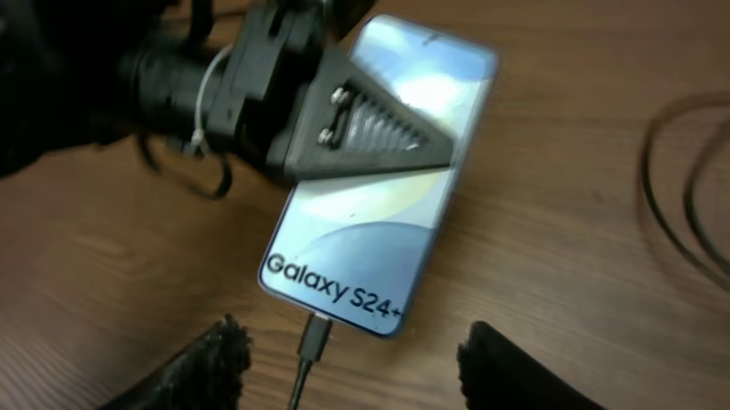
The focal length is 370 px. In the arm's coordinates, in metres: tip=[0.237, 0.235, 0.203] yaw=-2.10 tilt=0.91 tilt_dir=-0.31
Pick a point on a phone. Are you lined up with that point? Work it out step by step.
Phone: at (346, 257)
Going straight down, the gripper lands at: (435, 367)
Error right in the picture ≈ -0.028 m
Error up in the picture ≈ 0.045 m
Picture right, in the arm's axes = (cos(yaw), sin(yaw)) = (cos(-2.10), sin(-2.10)) = (-0.505, -0.863)
Picture up, in the arm's axes = (-sin(yaw), cos(yaw)) = (0.863, -0.505)
Move = error right * picture right + error up * picture up = -0.028 * (-0.505, -0.863) + 0.045 * (0.863, -0.505) = (0.053, 0.001) m
Goal = tip + move = (0.237, 0.235) + (0.053, 0.001) = (0.290, 0.236) m
Length of the move = sqrt(0.053^2 + 0.001^2) = 0.053 m
Lined up (within 0.02 m)? 0.053 >= 0.02, so no
